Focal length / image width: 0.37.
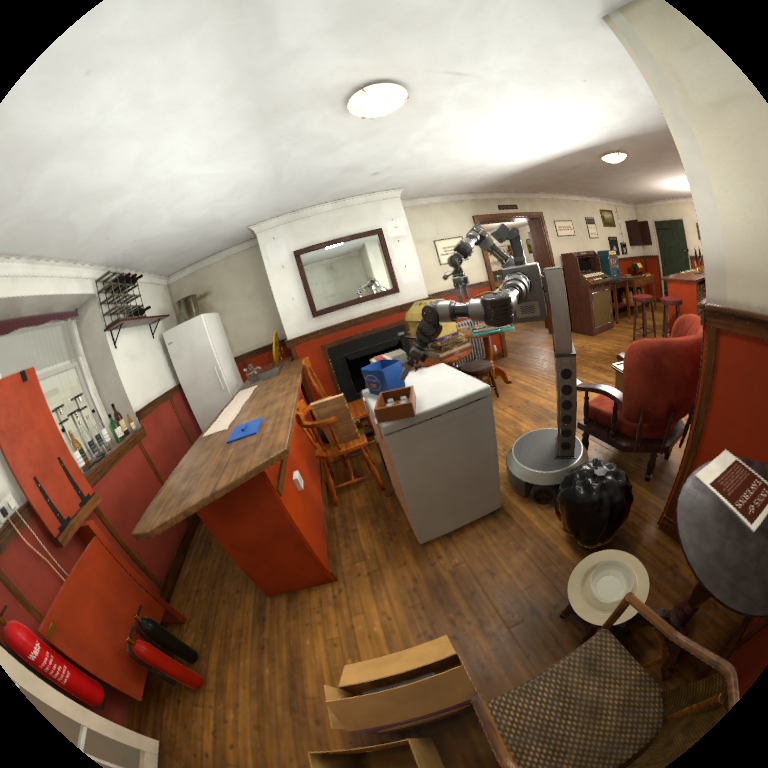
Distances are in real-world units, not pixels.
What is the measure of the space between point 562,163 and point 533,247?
239.0 cm

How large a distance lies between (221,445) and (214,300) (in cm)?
256.9

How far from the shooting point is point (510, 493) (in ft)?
5.459

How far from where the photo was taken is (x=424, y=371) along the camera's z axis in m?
1.761

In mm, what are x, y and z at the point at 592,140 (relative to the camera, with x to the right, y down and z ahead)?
(1891, -2208, 1415)

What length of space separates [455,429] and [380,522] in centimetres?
91.9

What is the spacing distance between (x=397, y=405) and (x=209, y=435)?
42.05 inches

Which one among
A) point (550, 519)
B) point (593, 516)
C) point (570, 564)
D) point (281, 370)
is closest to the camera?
point (593, 516)

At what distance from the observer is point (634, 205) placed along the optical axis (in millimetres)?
4026

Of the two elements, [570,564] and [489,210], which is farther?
[489,210]

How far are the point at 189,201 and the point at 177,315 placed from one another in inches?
78.79

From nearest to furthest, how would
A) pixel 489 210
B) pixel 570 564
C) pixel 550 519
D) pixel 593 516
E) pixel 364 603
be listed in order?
1. pixel 593 516
2. pixel 570 564
3. pixel 364 603
4. pixel 550 519
5. pixel 489 210

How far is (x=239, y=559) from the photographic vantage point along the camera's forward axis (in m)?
1.194

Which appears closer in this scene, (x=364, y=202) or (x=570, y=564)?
(x=570, y=564)

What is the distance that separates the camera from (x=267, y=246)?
2582 millimetres

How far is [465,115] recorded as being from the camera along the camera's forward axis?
4.035ft

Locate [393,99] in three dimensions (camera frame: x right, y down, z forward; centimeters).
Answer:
(4.7, -141.8, 92.6)

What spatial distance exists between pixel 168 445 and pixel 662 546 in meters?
3.708

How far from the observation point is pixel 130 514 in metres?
1.301

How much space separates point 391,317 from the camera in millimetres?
3081

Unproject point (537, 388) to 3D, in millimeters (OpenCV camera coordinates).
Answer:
(1703, 50, 2872)

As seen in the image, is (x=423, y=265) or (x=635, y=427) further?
(x=423, y=265)

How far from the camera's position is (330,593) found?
1292mm
